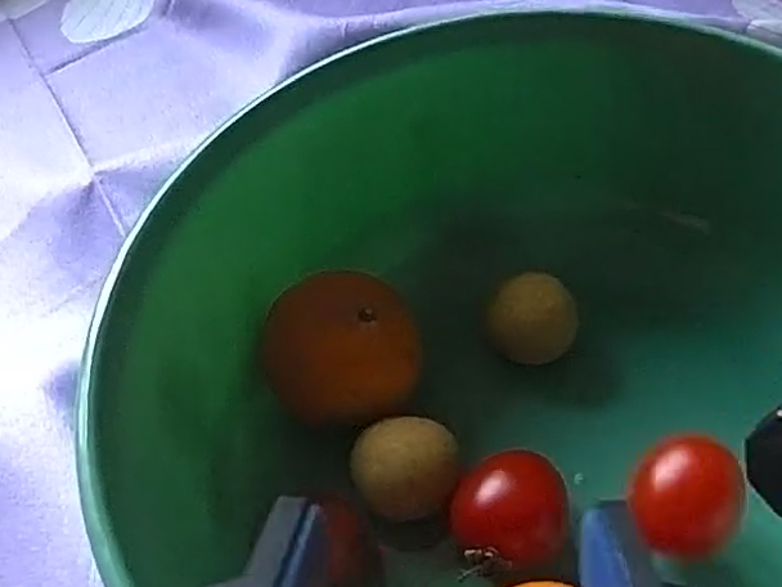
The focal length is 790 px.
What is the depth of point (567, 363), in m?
0.220
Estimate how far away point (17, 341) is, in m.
0.223
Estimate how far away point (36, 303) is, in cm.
23.1
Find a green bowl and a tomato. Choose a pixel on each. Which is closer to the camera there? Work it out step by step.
Green bowl: at (714, 193), depth: about 21.8 cm
Tomato: at (686, 484), depth: about 15.9 cm
Compare the depths: 15.9 < 21.8
Closer to the camera: tomato
